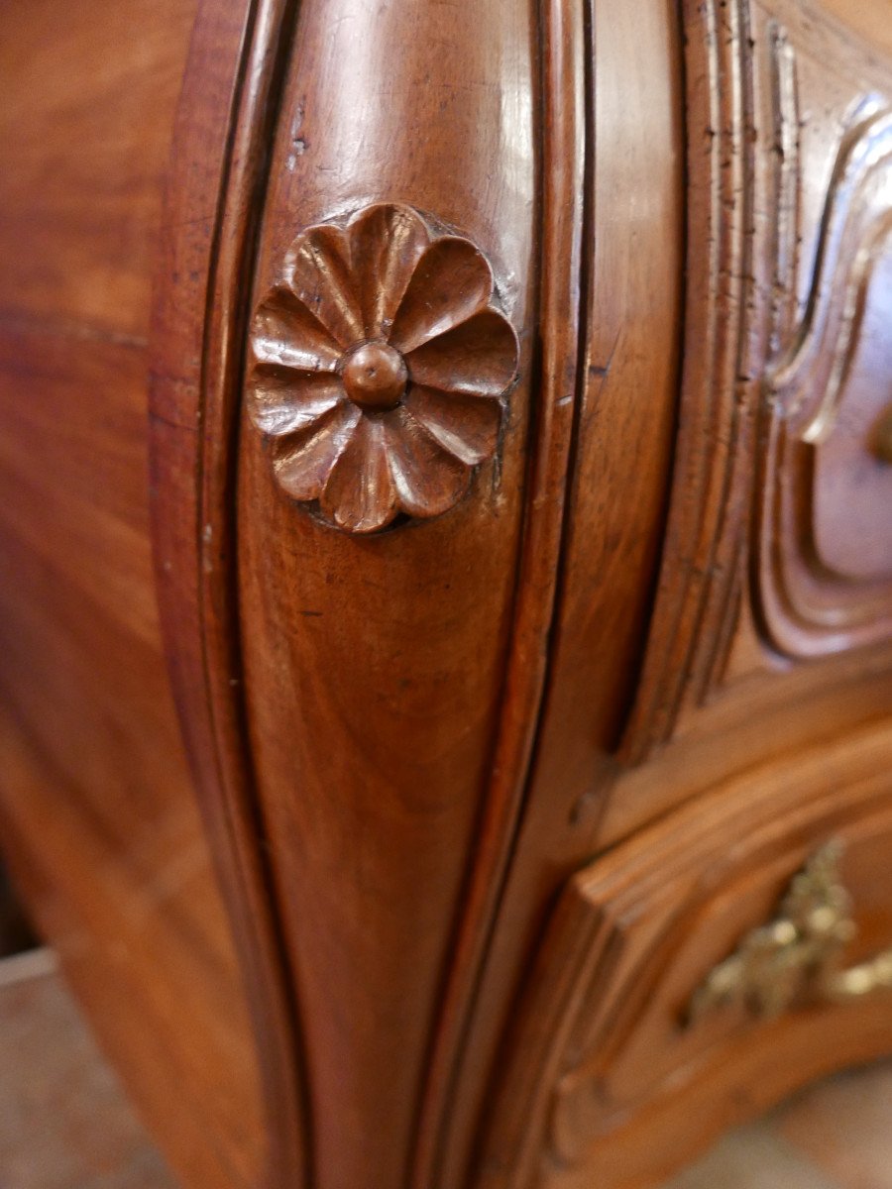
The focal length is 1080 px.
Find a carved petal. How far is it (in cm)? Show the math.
Pixel: (385, 261)
Opposite edges: (373, 338), (392, 203)
Size in the image = √((392 - 373)² + (338 - 203)²) = 136 px
Real size ≈ 2.6 cm
Distance = focal length · real size / size in the image = 1080 · 2.6 / 136 = 20.6 cm
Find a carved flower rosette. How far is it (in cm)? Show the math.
Pixel: (381, 368)
Opposite edges: (367, 531), (392, 203)
Size in the image = √((392 - 367)² + (531 - 203)²) = 329 px
Real size ≈ 6.4 cm
Distance = focal length · real size / size in the image = 1080 · 6.4 / 329 = 21.0 cm
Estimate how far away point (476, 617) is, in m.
0.230
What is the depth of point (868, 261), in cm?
27.7
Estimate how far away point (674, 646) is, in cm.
27.2
